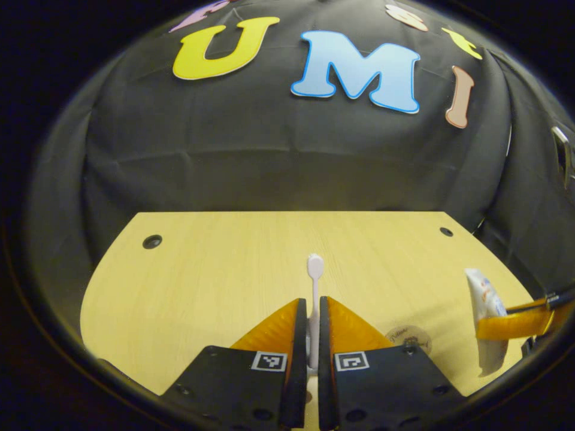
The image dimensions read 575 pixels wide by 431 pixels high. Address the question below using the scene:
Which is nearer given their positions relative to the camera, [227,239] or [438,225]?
[227,239]

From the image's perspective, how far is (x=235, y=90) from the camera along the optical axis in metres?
0.389

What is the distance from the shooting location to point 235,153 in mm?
506

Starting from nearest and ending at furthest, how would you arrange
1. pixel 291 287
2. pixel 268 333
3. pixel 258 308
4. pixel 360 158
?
pixel 268 333, pixel 258 308, pixel 291 287, pixel 360 158

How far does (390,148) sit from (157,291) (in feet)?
2.391

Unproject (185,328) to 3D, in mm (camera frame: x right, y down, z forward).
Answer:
(-174, 206, 228)

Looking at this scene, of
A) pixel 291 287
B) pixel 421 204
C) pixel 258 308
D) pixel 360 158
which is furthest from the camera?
pixel 421 204

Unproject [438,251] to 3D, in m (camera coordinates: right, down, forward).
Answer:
(0.425, 0.115, 0.413)

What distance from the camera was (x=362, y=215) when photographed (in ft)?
1.903

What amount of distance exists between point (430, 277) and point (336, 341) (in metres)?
0.404

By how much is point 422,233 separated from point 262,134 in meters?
0.586

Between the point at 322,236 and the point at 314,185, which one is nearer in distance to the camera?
the point at 322,236

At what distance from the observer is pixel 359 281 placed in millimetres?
342

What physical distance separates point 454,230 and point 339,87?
2.221 ft

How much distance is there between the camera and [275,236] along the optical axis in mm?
468

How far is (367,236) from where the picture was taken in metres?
0.474

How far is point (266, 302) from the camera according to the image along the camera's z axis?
297 millimetres

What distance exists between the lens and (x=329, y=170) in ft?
1.778

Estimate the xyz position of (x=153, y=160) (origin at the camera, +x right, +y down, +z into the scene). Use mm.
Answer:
(-446, -203, 493)

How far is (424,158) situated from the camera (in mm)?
502

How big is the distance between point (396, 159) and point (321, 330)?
0.599m

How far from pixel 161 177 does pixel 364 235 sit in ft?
2.190

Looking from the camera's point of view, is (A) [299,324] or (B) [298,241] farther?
(B) [298,241]
